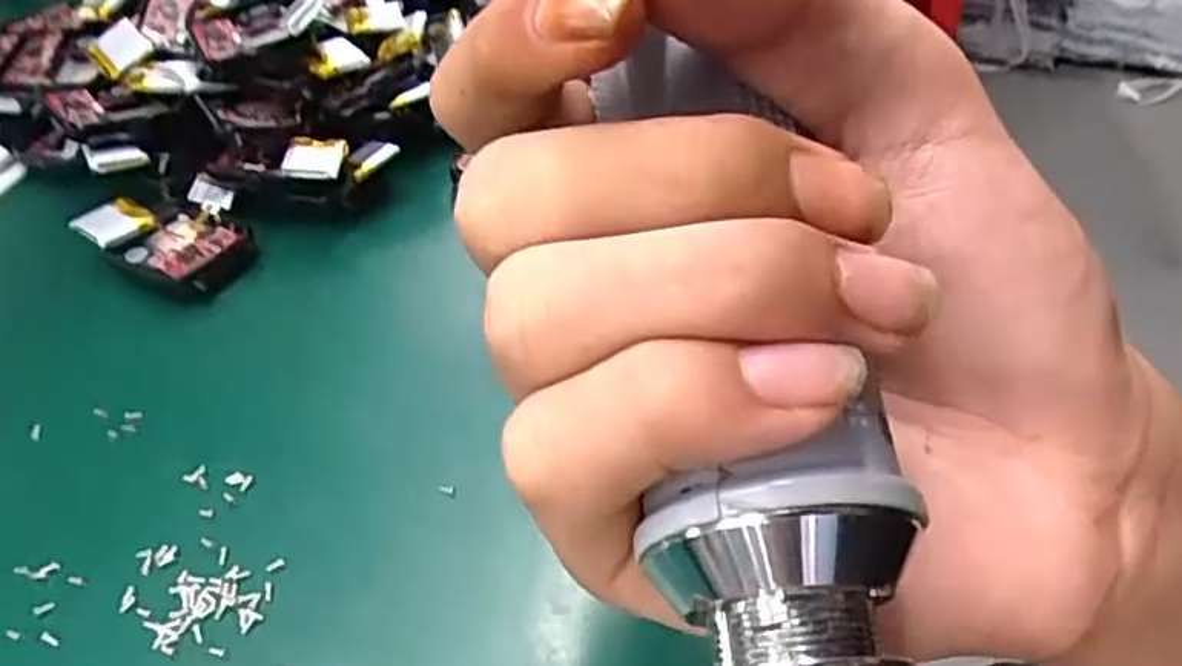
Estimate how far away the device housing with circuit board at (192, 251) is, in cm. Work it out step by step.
Edges: (142, 284), (244, 225)
Real span ≈ 4.1 cm
Span in pixels = √((244 - 142)² + (284 - 225)²) = 118 px
Focal length ≈ 920 px
Distance = focal length · real span / span in pixels = 920 · 4.1 / 118 = 32.0 cm
